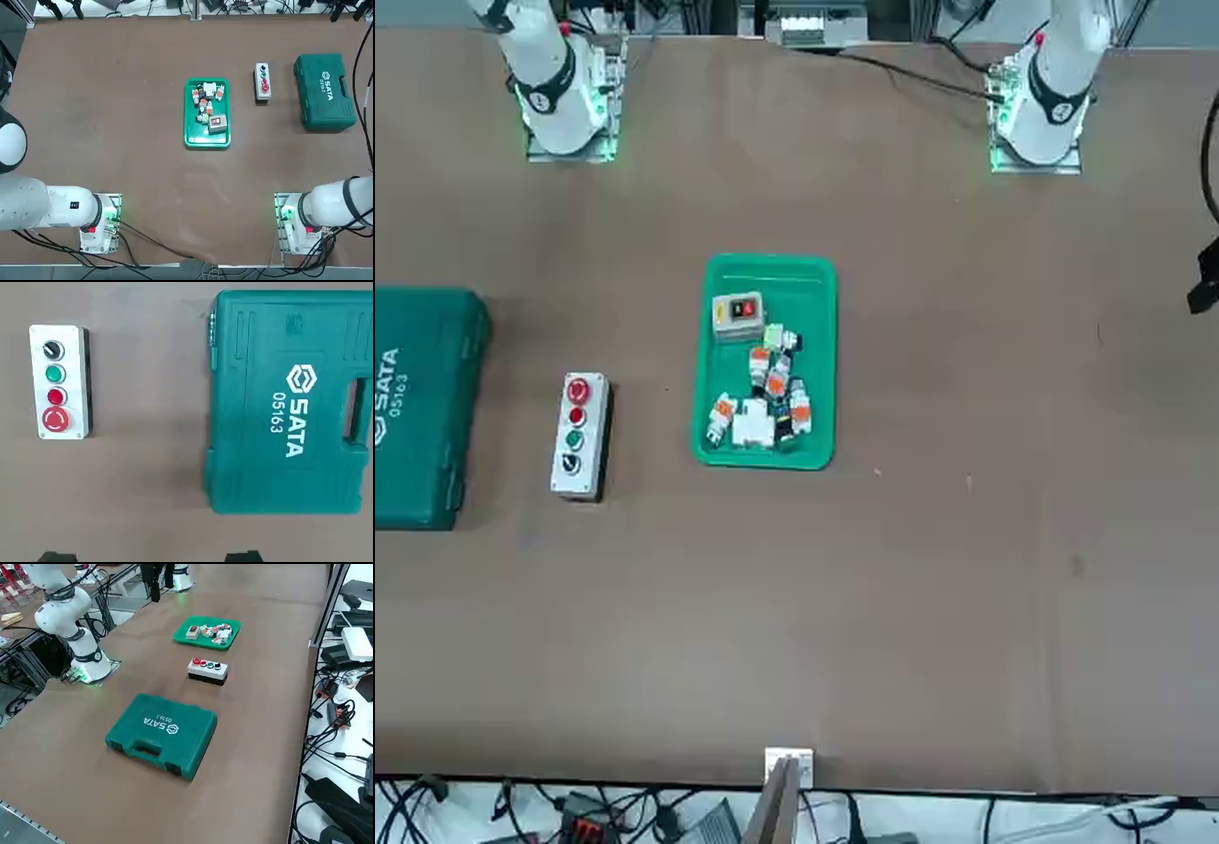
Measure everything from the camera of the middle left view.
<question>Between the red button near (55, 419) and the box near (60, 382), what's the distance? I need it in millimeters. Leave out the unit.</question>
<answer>54</answer>
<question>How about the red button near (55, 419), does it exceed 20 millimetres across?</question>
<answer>yes</answer>
